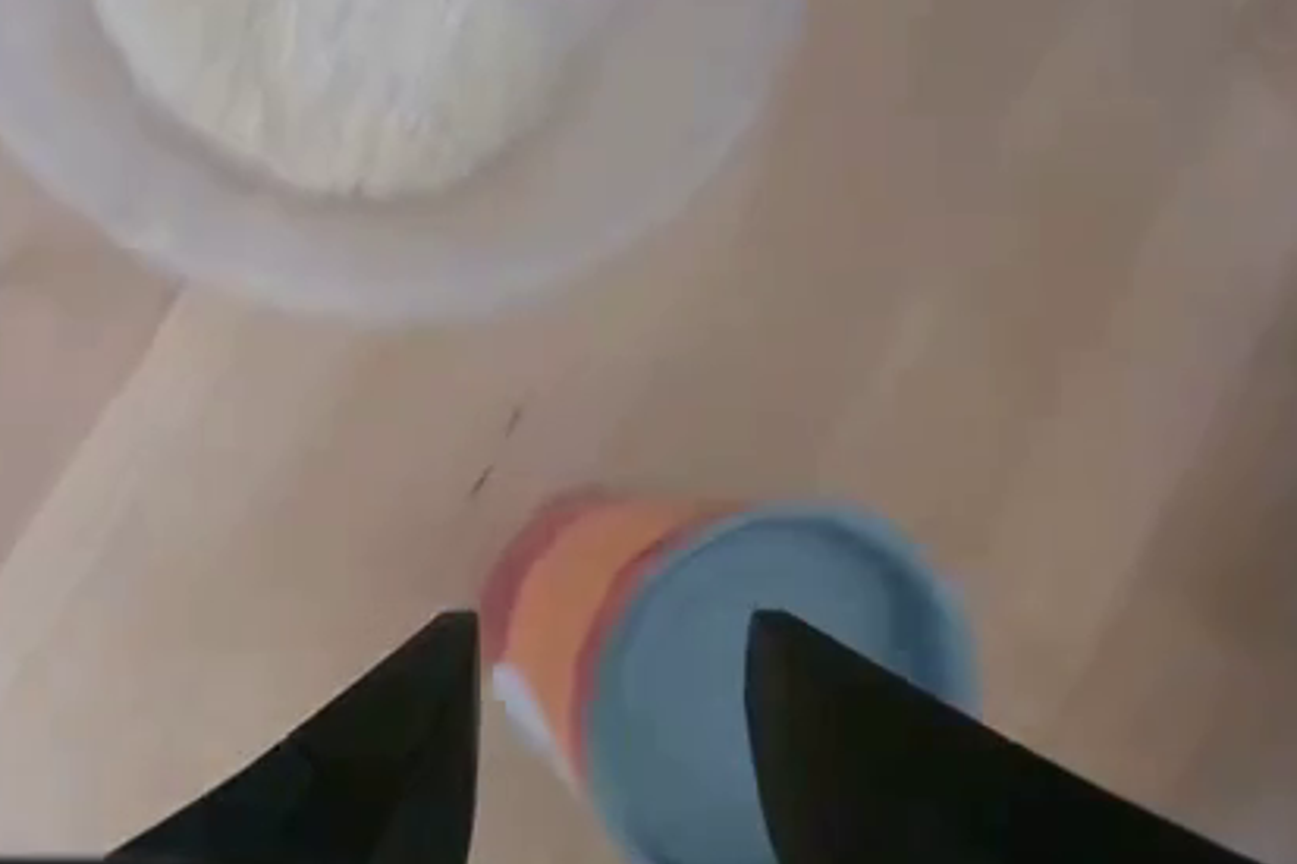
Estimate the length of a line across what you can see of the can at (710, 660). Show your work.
Actual span ≈ 6.1 cm
Endpoints: (588, 797), (848, 507)
Span in pixels = √((848 - 588)² + (797 - 507)²) = 389 px
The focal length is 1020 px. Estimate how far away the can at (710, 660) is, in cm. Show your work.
Depth = focal length · actual span / span in pixels = 1020 · 6.1 / 389 = 16.0 cm
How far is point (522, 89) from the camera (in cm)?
22.4
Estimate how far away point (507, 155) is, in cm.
22.8
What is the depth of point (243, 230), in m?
0.21
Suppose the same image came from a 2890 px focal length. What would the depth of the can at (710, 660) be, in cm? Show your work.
Depth = focal length · actual span / span in pixels = 2890 · 6.1 / 389 = 45.3 cm
